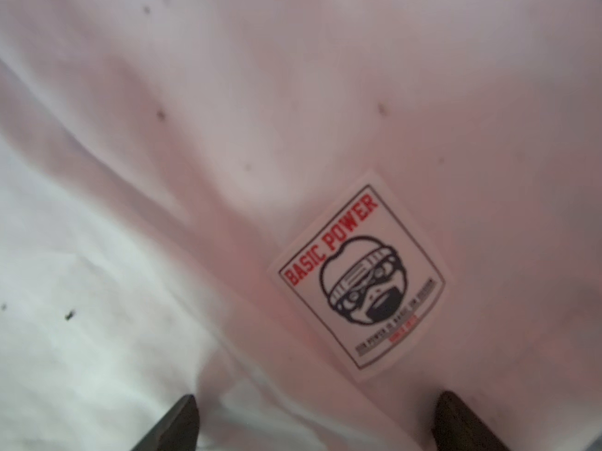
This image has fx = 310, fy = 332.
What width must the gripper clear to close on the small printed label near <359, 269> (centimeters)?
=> 4.2 cm.
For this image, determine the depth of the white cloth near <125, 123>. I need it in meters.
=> 0.086 m.
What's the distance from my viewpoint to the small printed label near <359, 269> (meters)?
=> 0.094 m.
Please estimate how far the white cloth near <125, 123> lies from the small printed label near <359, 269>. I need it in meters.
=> 0.077 m.
